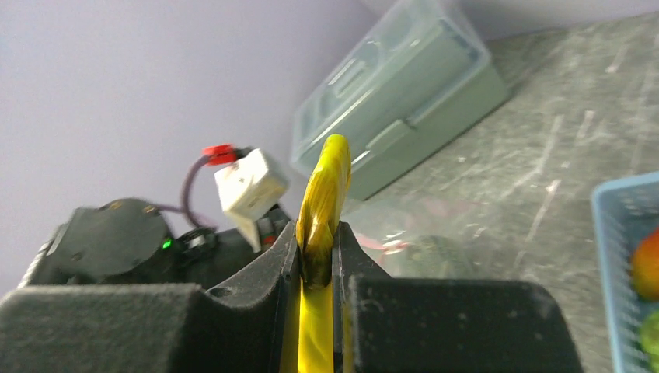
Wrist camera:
Question: Which sits in front relative to the camera, the point at <97, 270> or the point at <353, 172>?
Answer: The point at <97, 270>

Question: Roughly how far is the point at <116, 302> from the point at <315, 216> in the actual scene? No need to be exact.
Answer: 82 millimetres

Question: Is the point at <315, 216> at less than 78 millimetres from the camera? (yes/no)
Answer: No

Question: Okay, the point at <69, 135> versus the point at <625, 55>: which one's closer to the camera?
Answer: The point at <625, 55>

Question: How far from the camera would you say the point at <116, 302> is? No need to be exact.
Answer: 32 millimetres

Question: Tell me the distance between the camera and the point at <165, 95>. No need to be exact.
Answer: 698 millimetres

